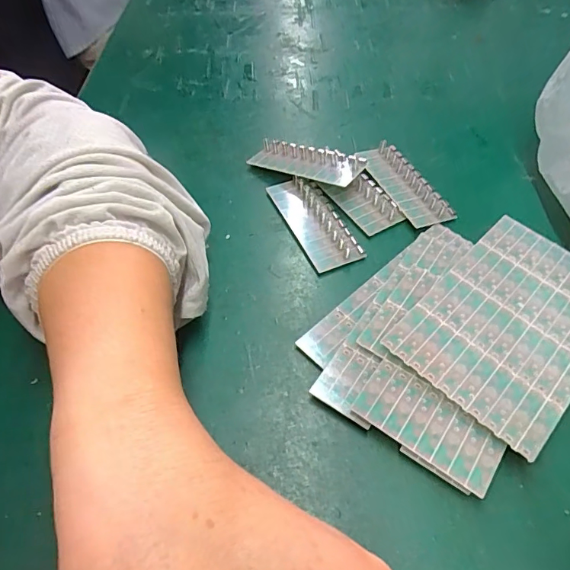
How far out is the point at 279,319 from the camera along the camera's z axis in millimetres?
254

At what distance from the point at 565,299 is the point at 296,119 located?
0.236m

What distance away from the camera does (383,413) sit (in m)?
0.211

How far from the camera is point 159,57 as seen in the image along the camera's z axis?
0.423 meters

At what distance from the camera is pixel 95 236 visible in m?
0.183

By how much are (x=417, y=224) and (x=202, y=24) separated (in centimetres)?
33.8

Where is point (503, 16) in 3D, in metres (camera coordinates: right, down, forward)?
(0.233, -0.286, 0.491)

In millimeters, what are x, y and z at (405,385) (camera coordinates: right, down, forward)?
(57, 48, 219)

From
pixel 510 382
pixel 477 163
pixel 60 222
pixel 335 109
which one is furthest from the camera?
pixel 335 109

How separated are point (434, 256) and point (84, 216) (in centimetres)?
19.0

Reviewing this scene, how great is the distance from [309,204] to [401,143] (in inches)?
4.08

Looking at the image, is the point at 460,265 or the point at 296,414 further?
the point at 460,265

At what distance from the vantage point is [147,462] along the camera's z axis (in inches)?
4.58

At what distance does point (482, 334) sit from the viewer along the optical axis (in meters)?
0.229

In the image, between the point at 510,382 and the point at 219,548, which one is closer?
the point at 219,548

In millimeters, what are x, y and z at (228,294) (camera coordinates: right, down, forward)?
(-32, 5, 264)

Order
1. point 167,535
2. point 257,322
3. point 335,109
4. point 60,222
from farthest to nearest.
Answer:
point 335,109 > point 257,322 > point 60,222 > point 167,535

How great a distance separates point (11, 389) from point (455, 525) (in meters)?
0.214

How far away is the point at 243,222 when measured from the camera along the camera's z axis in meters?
0.298

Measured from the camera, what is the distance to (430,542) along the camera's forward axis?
187mm

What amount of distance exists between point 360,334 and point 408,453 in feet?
0.204

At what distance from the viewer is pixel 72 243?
0.182 metres

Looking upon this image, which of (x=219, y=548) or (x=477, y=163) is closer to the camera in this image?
(x=219, y=548)
